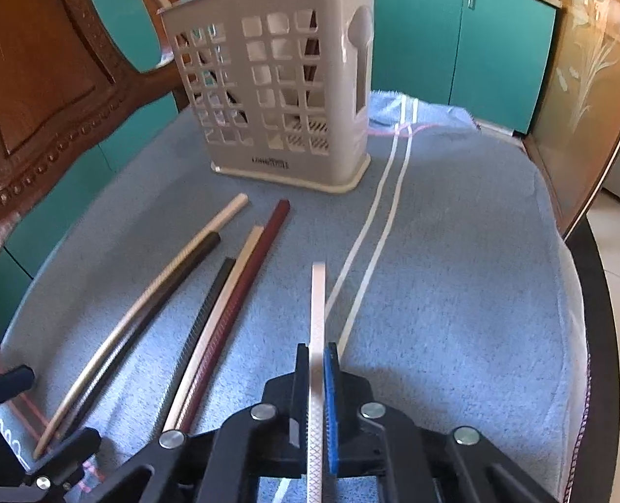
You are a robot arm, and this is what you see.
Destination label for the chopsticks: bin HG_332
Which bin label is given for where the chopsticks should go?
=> HG_332
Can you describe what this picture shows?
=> A gripper holds a pale stick over a blue cloth-covered table, with several chopstick-like sticks on the left and a beige plastic basket behind them.
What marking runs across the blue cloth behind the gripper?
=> Two pale, roughly parallel stripes run along the cloth.
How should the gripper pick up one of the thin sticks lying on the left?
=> Grip it gently across its narrow width.
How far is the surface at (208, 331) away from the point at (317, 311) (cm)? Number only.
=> 5.8
